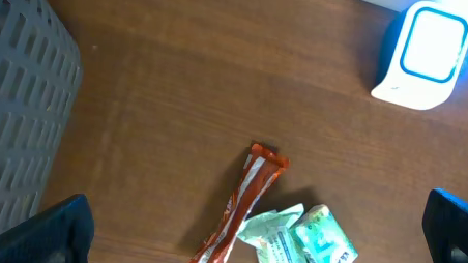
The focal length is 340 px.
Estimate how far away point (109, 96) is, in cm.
43.4
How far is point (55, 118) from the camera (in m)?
0.376
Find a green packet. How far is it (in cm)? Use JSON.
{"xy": [320, 237], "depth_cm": 39.7}
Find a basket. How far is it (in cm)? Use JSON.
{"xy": [5, 68], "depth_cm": 25.1}
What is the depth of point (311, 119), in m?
0.466
